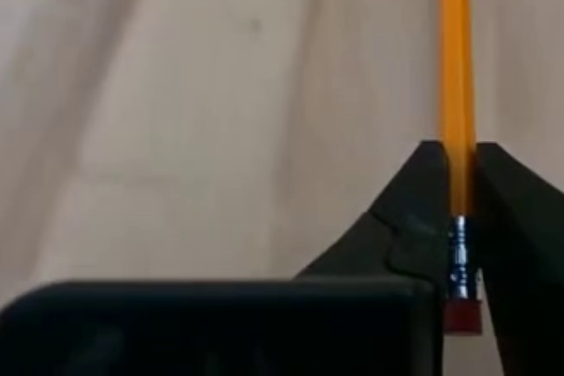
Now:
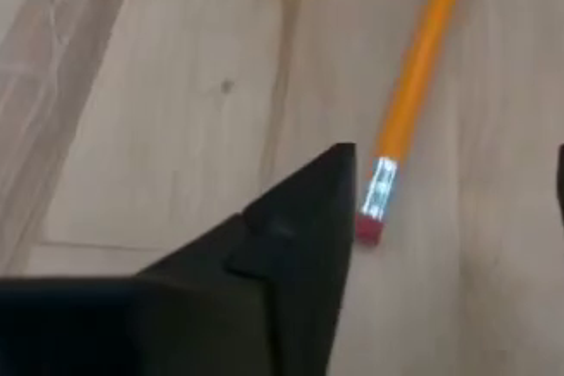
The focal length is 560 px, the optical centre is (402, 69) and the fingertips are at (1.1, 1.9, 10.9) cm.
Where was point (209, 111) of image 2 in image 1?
[237, 51]
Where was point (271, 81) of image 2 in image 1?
[301, 21]
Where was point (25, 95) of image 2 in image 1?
[68, 36]
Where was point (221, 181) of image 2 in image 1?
[247, 123]
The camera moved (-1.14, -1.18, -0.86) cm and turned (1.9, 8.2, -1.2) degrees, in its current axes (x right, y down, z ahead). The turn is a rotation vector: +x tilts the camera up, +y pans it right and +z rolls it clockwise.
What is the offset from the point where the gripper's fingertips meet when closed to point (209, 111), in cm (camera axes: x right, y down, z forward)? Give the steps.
Same point in image 1: (237, 51)
Lens distortion: small
With the camera's turn undone = (237, 51) rotated by (-1.9, -8.2, 1.2) degrees = (146, 65)
Shift in x = 146 − 209 = -63 px
Pixels from centre = 146 − 402 = -256 px
Depth = (focal length × move right − pixels from centre × move ahead) ÷ shift = (560 × (-1.14) − (-256) × (-0.86)) ÷ (-63) = (-638.4 − 220.16) ÷ (-63) = -858.56 ÷ (-63) = 13.6 cm
Right of the camera = (x − centre x) × depth ÷ focal length = (209 − 402) × 13.6 ÷ 560 = -4.7 cm
Down from the camera = (y − centre y) × depth ÷ focal length = (111 − 69) × 13.6 ÷ 560 = 1.0 cm
From the fingertips = (right, down, depth) − fingertips = (-4.7, 1.0, 13.6) − (1.1, 1.9, 10.9) = (-5.8, -0.9, 2.7) cm
If I closed now, would that point be between the fingertips? no
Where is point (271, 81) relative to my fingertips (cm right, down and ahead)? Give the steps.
Same point in image 1: (301, 21)
Lens distortion: small
With the camera's turn undone = (301, 21) rotated by (-1.9, -8.2, 1.2) degrees = (217, 35)
Shift in x = 217 − 271 = -54 px
Pixels from centre = 217 − 402 = -185 px
Depth = (focal length × move right − pixels from centre × move ahead) ÷ shift = (560 × (-1.14) − (-185) × (-0.86)) ÷ (-54) = (-638.4 − 159.1) ÷ (-54) = -797.5 ÷ (-54) = 14.8 cm
Right of the camera = (x − centre x) × depth ÷ focal length = (271 − 402) × 14.8 ÷ 560 = -3.5 cm
Down from the camera = (y − centre y) × depth ÷ focal length = (81 − 69) × 14.8 ÷ 560 = 0.3 cm
From the fingertips = (right, down, depth) − fingertips = (-3.5, 0.3, 14.8) − (1.1, 1.9, 10.9) = (-4.6, -1.6, 3.9) cm
If I closed now, would that point be between the fingertips? no
